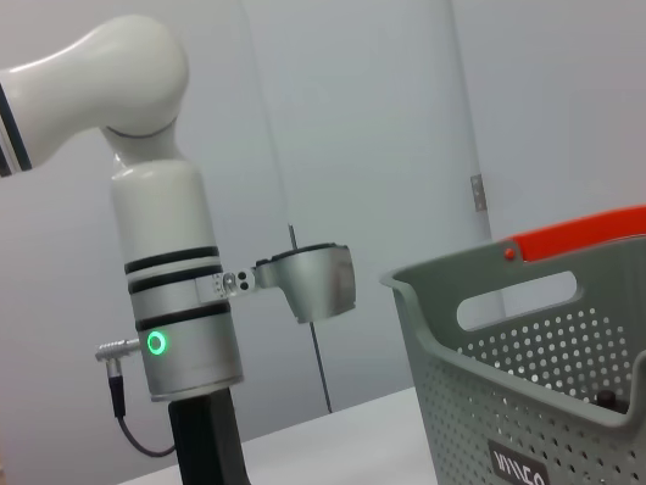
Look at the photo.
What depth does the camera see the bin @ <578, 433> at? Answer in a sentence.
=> The bin @ <578, 433> sits 13.8 inches from the camera.
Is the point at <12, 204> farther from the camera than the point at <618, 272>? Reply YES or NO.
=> YES
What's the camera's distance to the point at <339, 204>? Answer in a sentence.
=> The z-distance from the camera to the point at <339, 204> is 37.1 inches.
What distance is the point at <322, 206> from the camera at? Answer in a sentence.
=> Seen from the camera, the point at <322, 206> lies at a depth of 37.0 inches.
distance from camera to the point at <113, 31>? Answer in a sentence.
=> The range from the camera to the point at <113, 31> is 17.5 inches.
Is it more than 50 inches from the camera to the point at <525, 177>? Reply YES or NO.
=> NO
